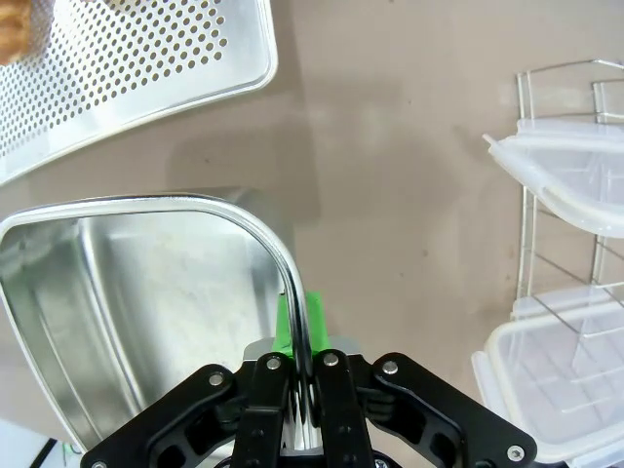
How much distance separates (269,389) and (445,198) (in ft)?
0.751

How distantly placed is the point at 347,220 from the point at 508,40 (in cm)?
21.0

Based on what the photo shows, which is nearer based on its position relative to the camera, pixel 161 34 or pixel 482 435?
pixel 482 435

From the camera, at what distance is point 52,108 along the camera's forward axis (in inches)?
10.48

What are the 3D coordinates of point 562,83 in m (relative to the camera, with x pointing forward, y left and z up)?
(0.231, -0.217, 0.139)

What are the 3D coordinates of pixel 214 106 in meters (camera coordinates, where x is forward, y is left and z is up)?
(0.268, 0.080, 0.111)

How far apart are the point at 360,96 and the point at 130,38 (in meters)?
0.205

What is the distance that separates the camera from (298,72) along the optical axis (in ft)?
0.838

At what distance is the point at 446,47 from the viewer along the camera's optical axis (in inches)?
9.35

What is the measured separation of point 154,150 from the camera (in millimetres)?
283

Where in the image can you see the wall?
[293, 293]

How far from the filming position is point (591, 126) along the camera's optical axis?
0.237 m

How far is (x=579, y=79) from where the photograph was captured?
22.7cm

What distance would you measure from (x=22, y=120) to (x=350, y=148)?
1.145ft

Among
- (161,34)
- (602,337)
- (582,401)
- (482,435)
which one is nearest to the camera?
(482,435)

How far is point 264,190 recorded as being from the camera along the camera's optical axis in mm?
284

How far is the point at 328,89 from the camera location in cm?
25.7
